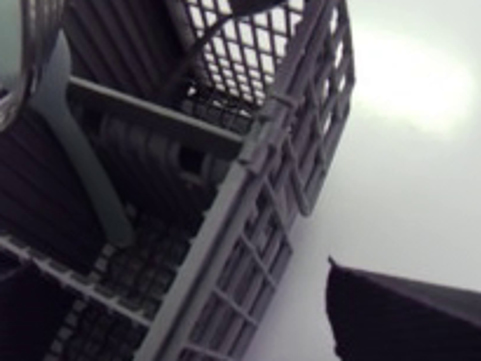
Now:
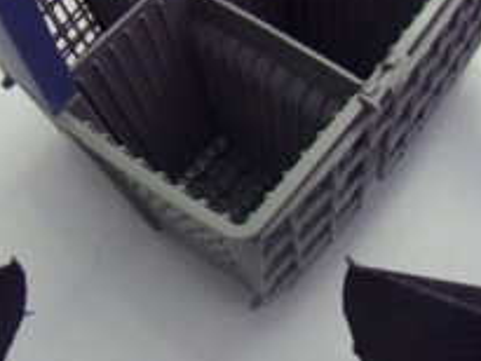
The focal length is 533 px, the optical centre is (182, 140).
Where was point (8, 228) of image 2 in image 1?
out of view
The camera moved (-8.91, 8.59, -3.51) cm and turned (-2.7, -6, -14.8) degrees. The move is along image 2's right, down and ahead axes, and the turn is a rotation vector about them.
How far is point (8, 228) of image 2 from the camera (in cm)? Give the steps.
Match in image 1: out of view, so can't triangulate
Depth by eye: about 27.3 cm
